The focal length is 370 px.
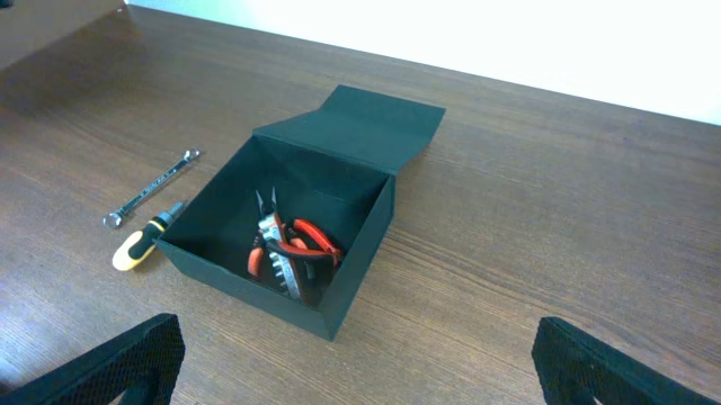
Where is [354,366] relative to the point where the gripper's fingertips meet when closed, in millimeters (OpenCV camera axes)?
(-3, 132, 274)

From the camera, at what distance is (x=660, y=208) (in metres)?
0.472

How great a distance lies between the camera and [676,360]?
357mm

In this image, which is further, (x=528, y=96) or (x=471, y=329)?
(x=528, y=96)

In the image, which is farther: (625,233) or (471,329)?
(625,233)

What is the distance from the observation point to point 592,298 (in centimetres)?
40.0

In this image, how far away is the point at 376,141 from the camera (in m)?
0.531

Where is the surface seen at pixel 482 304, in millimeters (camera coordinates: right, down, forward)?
(138, 114, 402)

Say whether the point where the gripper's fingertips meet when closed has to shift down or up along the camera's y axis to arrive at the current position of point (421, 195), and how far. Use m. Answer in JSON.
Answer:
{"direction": "up", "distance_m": 0.043}

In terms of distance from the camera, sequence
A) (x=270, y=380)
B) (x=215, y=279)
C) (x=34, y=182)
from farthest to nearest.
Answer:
(x=34, y=182) → (x=215, y=279) → (x=270, y=380)

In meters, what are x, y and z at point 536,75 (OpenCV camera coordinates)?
(0.313, -0.219, 0.634)

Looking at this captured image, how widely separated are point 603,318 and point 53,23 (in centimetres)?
119.4

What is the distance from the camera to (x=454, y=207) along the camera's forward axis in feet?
1.602

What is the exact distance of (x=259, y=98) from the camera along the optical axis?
66.2 cm

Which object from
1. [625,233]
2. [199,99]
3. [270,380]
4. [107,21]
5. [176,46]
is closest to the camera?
[270,380]

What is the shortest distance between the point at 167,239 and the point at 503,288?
37.7 centimetres

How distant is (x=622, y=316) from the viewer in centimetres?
38.6

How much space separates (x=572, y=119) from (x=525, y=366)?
41.5 centimetres

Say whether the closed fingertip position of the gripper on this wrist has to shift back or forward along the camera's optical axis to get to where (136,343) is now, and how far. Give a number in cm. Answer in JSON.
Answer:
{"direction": "back", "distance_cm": 1.8}

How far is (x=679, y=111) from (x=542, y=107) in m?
0.206

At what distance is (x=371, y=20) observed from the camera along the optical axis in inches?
27.48

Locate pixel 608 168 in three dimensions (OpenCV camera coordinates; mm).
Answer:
(360, -47, 519)

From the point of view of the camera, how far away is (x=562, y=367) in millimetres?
82

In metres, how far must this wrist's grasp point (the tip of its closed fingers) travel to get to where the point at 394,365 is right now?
0.305

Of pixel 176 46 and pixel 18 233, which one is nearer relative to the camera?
pixel 18 233

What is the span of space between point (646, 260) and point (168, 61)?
34.93 inches

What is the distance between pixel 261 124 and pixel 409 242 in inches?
12.99
